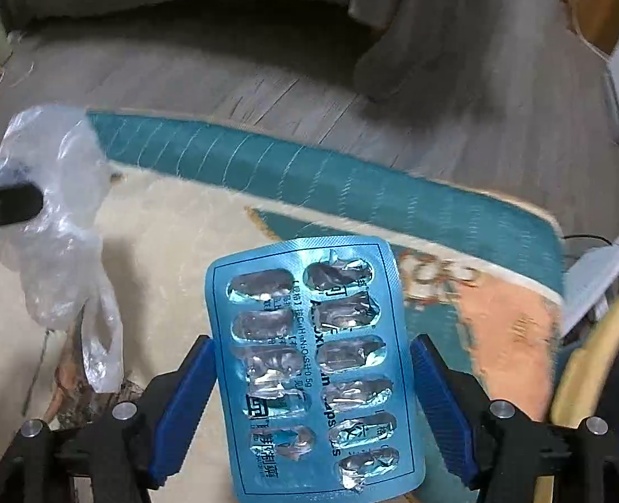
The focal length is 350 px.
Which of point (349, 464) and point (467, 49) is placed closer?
point (349, 464)

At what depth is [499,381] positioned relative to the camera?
5.94 inches

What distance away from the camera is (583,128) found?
555mm

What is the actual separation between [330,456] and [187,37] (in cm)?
90.0

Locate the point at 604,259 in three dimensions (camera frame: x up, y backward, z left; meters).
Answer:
(-0.009, -0.364, -0.426)

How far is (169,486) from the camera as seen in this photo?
14.1 cm

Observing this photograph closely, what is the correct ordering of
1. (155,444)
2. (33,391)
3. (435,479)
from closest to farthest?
(155,444) < (435,479) < (33,391)

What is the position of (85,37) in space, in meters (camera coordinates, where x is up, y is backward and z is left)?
(0.704, -0.790, 0.735)

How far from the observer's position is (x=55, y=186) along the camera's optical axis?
119 mm

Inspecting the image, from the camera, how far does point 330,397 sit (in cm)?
10.1

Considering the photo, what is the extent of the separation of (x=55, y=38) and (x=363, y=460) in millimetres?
1510

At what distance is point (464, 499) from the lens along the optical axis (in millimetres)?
124

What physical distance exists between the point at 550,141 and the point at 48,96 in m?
1.21

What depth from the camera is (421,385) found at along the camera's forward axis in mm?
97

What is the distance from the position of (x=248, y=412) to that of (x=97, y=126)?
264mm

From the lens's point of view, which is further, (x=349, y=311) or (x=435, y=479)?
(x=435, y=479)

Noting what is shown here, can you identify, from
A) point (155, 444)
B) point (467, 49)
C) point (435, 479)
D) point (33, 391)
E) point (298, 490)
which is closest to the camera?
point (155, 444)

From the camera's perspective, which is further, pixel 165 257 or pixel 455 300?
pixel 165 257

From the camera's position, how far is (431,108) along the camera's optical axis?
55.9cm

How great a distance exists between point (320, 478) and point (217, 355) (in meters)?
0.05

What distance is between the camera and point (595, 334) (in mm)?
133

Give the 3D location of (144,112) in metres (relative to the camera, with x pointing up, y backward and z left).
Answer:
(0.275, -0.586, 0.325)

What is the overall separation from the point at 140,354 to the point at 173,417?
11.9 centimetres
